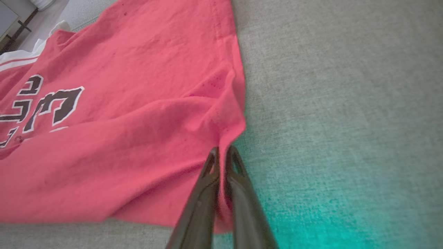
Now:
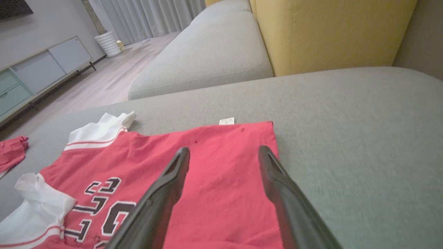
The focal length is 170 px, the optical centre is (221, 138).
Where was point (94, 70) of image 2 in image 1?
[29, 31]
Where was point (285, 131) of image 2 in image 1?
[268, 22]
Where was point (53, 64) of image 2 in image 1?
out of view
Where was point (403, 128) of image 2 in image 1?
out of view
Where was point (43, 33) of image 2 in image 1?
out of view
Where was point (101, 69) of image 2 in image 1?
[37, 27]
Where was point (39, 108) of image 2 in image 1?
out of view
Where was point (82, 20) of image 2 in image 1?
out of view
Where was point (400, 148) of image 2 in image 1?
out of view
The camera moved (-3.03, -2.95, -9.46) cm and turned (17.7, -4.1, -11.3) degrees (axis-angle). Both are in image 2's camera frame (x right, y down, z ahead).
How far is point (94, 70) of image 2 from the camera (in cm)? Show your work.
In image 1: (29, 31)
Lens distortion: too large to triangulate
Depth ≈ 253.1 cm
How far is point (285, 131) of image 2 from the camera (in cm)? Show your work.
In image 1: (268, 22)
Lens distortion: small
Corrected for the turn = (268, 22) rotated by (-17.7, 4.1, 11.3) degrees = (289, 96)
Parallax in y = 96 - 131 = -35 px
Pixels from centre = 96 - 138 = -42 px
Depth = (focal length * move down - pixels from centre * move ahead) / parallax = (170 * (-2.95) - (-42) * (-9.46)) / (-35) = (-501.5 - 397.32) / (-35) = -898.82 / (-35) = 25.7 cm
